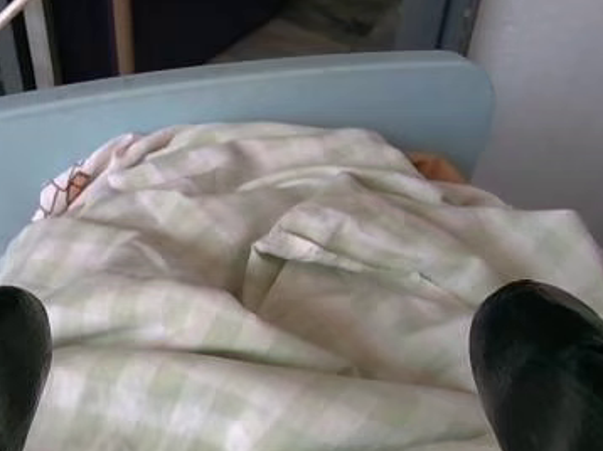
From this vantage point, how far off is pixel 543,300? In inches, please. 3.7 inches.
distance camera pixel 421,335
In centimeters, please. Somewhere near 25.7 centimeters.
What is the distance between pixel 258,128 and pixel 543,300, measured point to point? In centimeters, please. It's about 33.5 centimeters.
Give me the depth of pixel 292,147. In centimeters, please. I'd estimate 39.4 centimeters.
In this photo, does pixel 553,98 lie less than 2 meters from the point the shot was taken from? Yes
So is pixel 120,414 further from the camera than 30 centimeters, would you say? No
